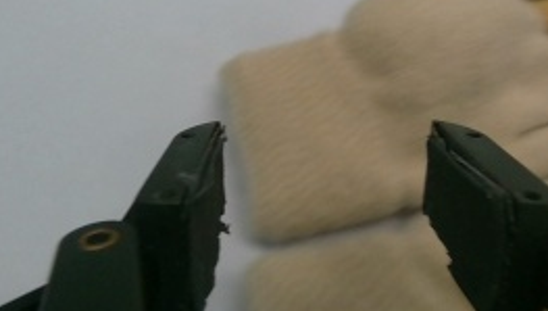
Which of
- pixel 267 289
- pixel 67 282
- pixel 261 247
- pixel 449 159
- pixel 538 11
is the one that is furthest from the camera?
pixel 538 11

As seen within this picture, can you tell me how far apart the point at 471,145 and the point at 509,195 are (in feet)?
0.062

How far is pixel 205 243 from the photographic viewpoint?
0.266 ft

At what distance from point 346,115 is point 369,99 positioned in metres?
0.012

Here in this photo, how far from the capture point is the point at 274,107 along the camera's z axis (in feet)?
0.528

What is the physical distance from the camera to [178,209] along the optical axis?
0.236 feet

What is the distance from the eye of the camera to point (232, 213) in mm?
163

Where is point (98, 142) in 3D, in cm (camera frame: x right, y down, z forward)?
(-6.9, -0.5, 18.1)

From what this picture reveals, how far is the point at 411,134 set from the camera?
0.160 metres

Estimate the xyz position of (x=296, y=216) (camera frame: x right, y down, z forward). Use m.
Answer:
(0.008, 0.019, 0.146)

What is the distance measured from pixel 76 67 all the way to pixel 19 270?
0.089 m

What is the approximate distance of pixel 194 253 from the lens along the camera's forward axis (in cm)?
7.5

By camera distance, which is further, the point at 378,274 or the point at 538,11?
the point at 538,11

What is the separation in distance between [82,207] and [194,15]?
0.338 feet

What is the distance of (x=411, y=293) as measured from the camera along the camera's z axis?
128mm

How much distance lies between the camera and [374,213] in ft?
0.484

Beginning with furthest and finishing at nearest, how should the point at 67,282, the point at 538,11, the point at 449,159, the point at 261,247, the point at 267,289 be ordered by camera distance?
the point at 538,11 → the point at 261,247 → the point at 267,289 → the point at 449,159 → the point at 67,282

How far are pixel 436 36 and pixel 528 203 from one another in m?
0.115

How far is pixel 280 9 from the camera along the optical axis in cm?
21.5

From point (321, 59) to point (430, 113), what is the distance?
4.5 cm

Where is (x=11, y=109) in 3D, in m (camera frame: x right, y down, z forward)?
(-0.110, -0.019, 0.191)

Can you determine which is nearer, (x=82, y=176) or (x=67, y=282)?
(x=67, y=282)

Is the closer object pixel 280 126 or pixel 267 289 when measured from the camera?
pixel 267 289
